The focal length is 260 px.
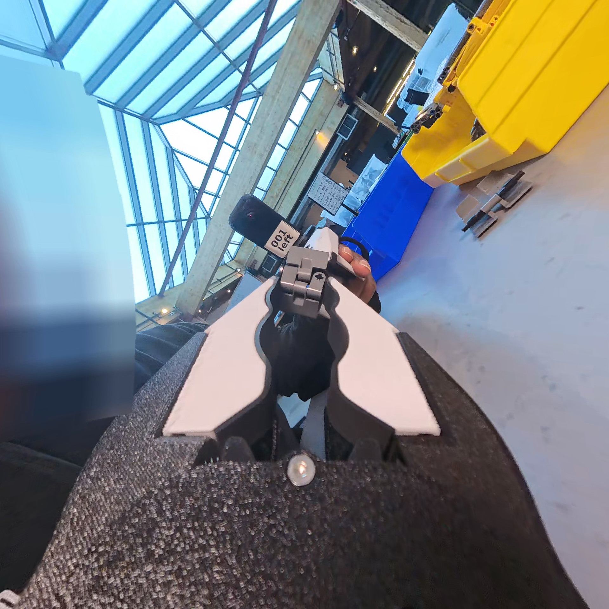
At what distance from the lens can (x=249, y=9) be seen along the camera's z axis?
14.562 feet

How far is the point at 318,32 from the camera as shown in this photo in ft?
13.553

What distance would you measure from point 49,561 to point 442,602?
0.063 meters

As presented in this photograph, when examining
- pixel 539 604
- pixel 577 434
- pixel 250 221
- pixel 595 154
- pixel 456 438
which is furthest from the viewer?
pixel 250 221

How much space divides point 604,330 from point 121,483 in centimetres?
17.3

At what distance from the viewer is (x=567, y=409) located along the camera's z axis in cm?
10.2

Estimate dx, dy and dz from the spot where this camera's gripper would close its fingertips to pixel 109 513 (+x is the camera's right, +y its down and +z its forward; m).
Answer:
(-0.037, 0.054, -0.104)

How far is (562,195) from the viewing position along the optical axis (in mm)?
177

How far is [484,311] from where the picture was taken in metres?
0.178

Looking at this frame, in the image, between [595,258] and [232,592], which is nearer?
[232,592]

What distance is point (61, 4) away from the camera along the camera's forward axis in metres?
3.007

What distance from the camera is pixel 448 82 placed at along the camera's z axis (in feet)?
0.972

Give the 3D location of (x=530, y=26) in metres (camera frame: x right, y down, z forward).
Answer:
(0.171, -0.210, 0.193)

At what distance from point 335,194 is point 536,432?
242.8 cm

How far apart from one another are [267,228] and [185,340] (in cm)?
22.3

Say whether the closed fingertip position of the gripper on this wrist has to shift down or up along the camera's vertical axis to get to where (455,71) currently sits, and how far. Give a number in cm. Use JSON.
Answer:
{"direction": "up", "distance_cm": 24.5}

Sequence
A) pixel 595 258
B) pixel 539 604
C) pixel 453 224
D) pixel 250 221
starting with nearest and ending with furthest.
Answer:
pixel 539 604 → pixel 595 258 → pixel 250 221 → pixel 453 224

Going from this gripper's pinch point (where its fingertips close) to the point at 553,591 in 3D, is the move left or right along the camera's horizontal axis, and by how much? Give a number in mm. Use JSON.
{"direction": "right", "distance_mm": 39}

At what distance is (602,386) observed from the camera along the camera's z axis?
0.096 m

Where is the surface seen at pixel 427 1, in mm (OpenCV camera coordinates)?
(2355, -5807, 4895)

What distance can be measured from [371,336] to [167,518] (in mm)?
73

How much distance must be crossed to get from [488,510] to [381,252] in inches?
16.29

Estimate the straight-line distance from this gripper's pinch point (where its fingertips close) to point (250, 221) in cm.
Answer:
17.6

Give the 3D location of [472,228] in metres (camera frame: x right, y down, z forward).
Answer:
(0.174, -0.078, 0.264)

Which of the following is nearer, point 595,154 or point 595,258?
point 595,258

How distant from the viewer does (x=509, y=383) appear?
0.130 meters

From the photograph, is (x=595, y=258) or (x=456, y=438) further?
(x=595, y=258)
